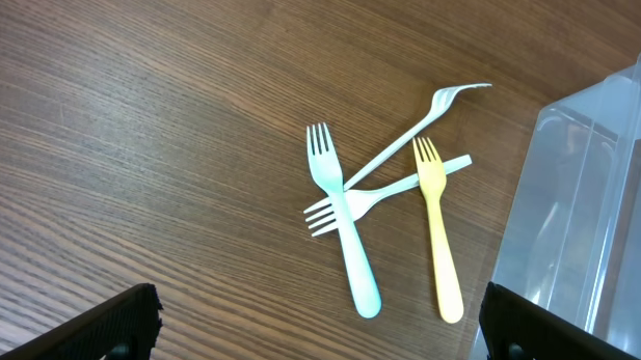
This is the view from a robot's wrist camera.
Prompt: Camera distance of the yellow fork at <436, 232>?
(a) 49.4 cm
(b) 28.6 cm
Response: (b) 28.6 cm

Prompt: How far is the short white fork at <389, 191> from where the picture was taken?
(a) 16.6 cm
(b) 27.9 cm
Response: (b) 27.9 cm

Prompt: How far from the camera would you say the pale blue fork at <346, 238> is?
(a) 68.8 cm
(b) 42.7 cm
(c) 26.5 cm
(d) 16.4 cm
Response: (c) 26.5 cm

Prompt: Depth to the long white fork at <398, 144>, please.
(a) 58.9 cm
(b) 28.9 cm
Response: (b) 28.9 cm

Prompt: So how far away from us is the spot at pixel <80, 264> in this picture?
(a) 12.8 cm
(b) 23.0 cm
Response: (b) 23.0 cm

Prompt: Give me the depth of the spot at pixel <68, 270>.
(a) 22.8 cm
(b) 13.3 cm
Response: (a) 22.8 cm

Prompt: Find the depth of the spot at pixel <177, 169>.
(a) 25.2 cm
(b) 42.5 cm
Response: (a) 25.2 cm

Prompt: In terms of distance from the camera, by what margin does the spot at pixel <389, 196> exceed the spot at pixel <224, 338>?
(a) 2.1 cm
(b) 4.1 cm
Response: (b) 4.1 cm

